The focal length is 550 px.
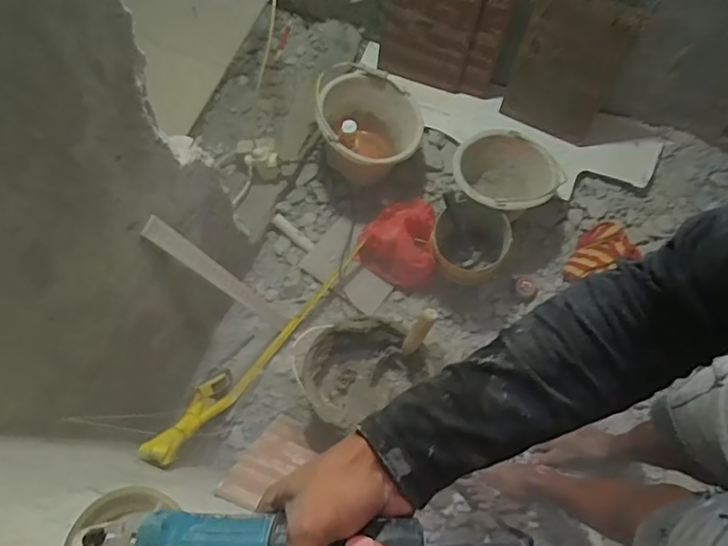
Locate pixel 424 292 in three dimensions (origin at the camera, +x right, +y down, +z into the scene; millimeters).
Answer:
(156, 50, 1408)

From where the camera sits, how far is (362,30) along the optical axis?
149.2cm

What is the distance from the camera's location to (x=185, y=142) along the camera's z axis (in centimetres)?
92.9

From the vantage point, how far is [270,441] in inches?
46.40

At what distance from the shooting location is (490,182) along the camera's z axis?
1407mm

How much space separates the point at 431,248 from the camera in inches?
51.55

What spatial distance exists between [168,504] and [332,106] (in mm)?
1186

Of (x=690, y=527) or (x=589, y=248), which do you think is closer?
(x=690, y=527)

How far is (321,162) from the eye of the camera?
1.45 meters

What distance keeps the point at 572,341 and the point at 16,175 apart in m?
0.59

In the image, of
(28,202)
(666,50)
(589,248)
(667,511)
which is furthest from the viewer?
(589,248)

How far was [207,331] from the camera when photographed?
1312 millimetres

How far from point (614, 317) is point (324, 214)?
3.760 ft

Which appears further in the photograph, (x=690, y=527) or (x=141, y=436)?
(x=141, y=436)

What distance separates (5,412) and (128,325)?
0.787ft

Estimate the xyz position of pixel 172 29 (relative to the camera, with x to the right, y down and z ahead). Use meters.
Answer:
(-0.492, -0.626, 1.417)

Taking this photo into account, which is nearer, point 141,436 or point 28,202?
point 28,202

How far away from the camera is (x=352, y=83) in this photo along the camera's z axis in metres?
1.40

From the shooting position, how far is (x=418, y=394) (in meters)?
0.39

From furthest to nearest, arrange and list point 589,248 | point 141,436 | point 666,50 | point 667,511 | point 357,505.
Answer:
point 589,248, point 666,50, point 141,436, point 667,511, point 357,505

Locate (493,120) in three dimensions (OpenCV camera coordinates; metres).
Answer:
(0.356, -0.422, 1.519)

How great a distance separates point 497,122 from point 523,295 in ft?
1.63

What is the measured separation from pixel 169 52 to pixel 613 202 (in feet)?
4.00
